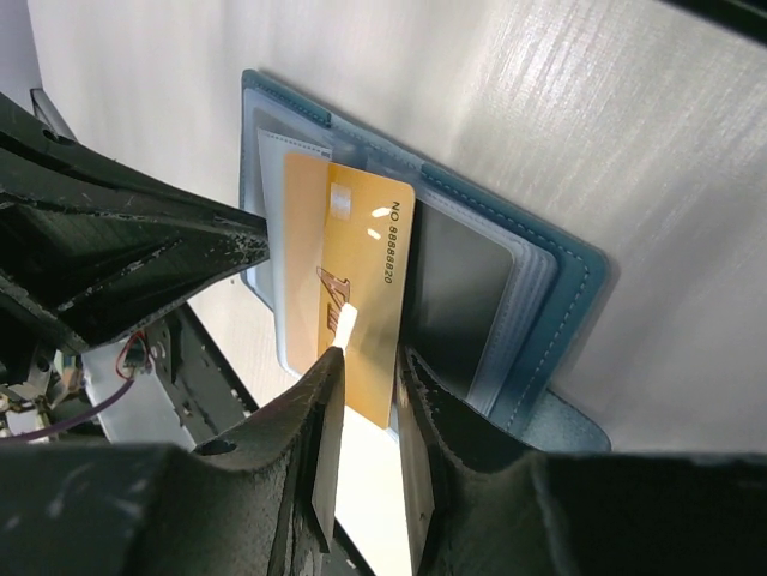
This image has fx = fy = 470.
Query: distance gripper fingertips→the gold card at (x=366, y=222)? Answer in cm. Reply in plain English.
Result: 4.2 cm from the fingertips.
